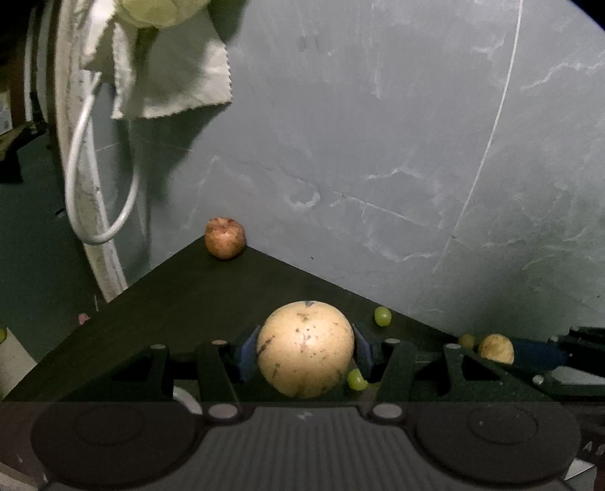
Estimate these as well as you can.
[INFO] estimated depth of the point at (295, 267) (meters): 0.441
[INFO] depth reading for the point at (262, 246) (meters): 0.453
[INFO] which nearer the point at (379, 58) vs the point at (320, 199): point at (379, 58)
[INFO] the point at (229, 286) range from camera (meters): 0.385
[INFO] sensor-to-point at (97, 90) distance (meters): 0.277
